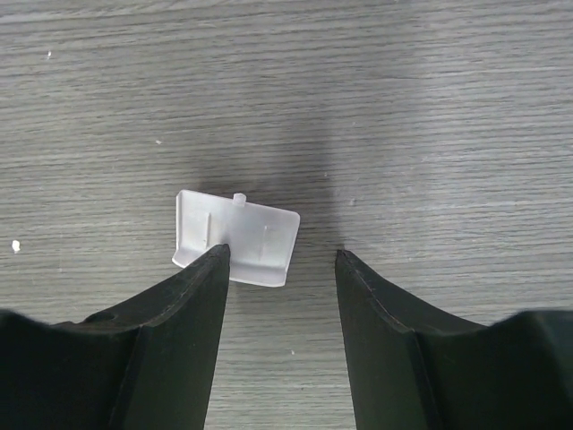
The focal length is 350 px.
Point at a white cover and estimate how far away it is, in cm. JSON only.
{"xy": [235, 237], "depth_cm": 14.4}
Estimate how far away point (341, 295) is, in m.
0.129
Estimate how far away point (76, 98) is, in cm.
14.0
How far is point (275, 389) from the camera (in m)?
0.167
